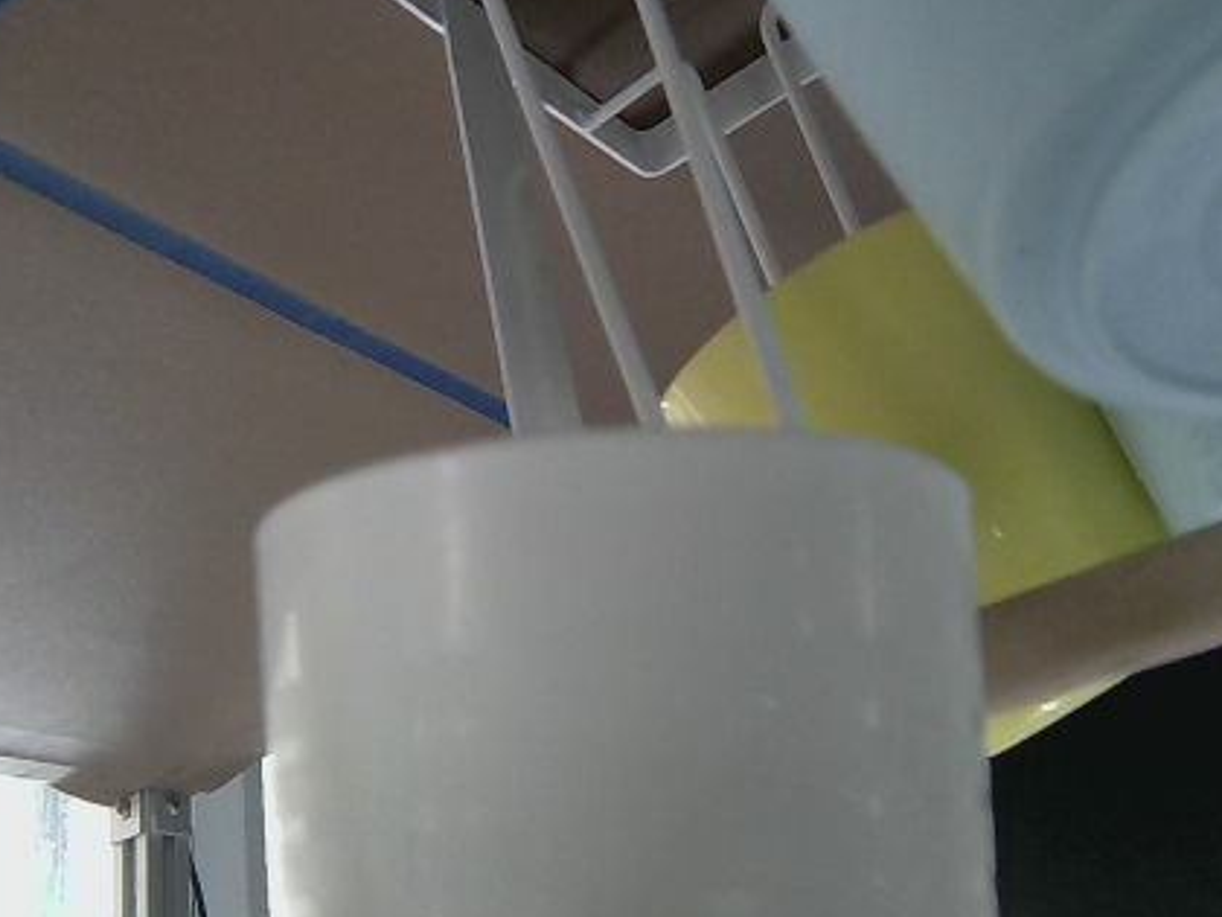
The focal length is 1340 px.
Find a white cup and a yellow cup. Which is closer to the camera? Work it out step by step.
White cup: at (627, 772), depth ≈ 8.7 cm
Yellow cup: at (894, 368), depth ≈ 22.5 cm
Compare the depths: 8.7 < 22.5
Answer: white cup
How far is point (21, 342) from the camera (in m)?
0.373
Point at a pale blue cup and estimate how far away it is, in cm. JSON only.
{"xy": [1092, 13], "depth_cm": 10.3}
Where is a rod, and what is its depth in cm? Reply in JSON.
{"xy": [1211, 566], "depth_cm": 15.6}
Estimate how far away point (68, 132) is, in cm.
30.6
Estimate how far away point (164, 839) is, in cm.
73.0
